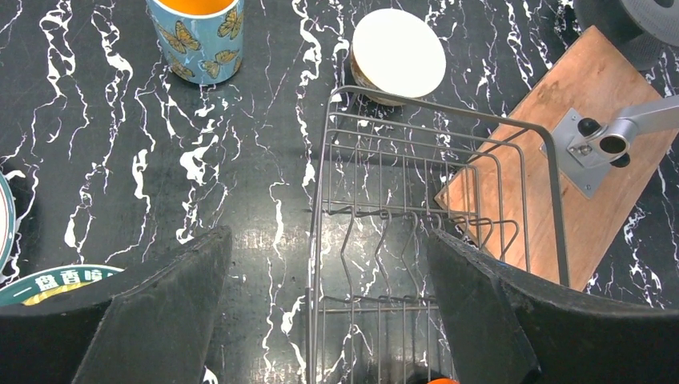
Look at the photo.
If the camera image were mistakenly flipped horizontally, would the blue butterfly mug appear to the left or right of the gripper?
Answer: right
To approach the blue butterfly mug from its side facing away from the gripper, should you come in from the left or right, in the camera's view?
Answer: left
